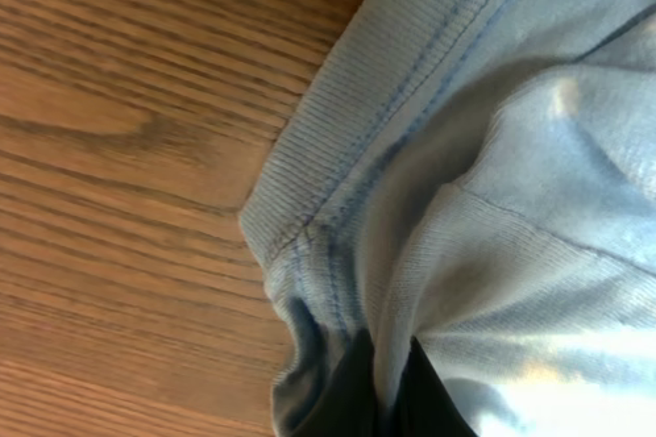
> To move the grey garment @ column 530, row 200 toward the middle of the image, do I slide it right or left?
left
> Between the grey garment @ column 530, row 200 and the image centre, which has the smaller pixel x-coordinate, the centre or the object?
the centre
